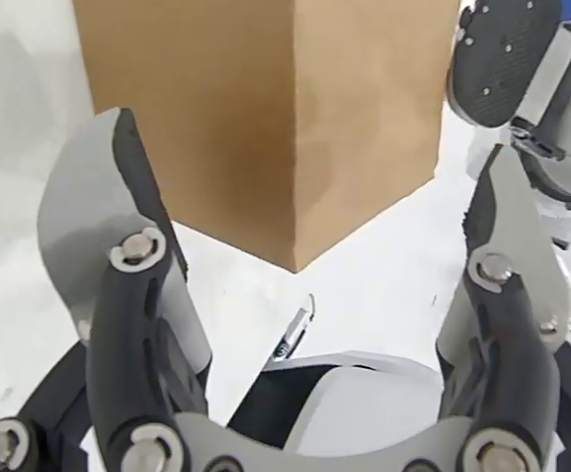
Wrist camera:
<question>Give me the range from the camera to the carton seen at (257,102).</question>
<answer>117 mm</answer>
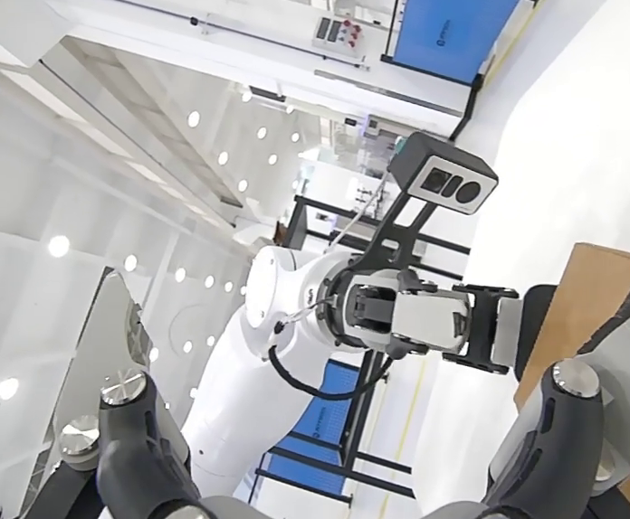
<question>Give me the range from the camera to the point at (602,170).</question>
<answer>324 mm</answer>
